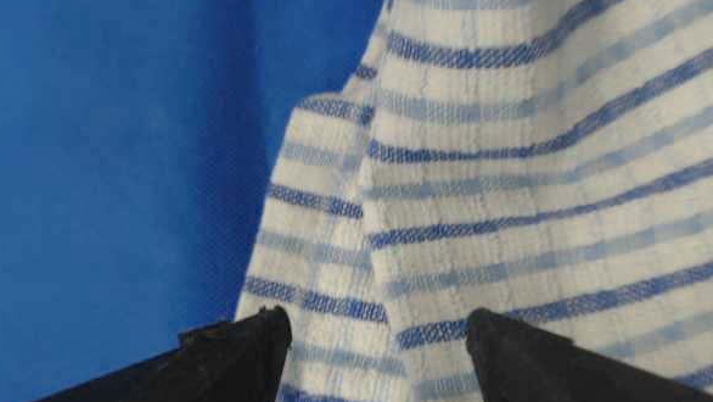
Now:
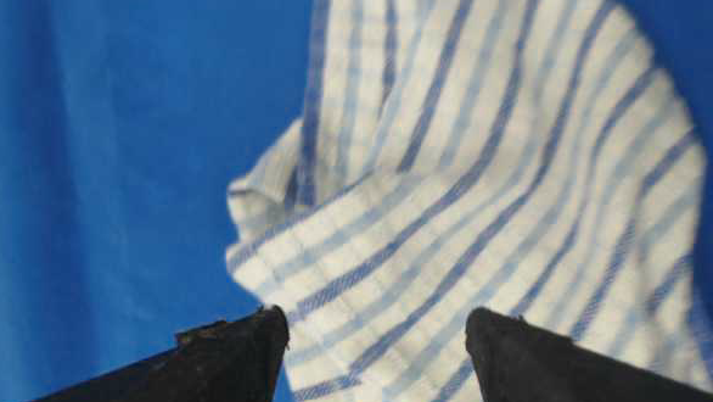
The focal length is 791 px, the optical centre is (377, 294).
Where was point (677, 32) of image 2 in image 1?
out of view
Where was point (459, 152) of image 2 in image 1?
out of view
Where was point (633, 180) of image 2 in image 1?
out of view
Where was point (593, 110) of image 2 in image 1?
out of view
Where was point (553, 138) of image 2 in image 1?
out of view
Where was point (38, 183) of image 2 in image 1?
[219, 279]
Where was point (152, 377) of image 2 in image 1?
on the gripper
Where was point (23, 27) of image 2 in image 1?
[217, 75]
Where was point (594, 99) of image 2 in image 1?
out of view
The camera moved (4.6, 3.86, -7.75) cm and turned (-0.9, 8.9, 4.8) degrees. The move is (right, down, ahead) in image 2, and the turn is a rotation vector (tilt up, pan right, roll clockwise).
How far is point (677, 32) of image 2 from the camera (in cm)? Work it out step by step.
In image 1: out of view, so can't triangulate
Depth ≈ 30.9 cm
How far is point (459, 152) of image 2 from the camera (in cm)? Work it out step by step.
In image 1: out of view, so can't triangulate
Depth ≈ 28.7 cm
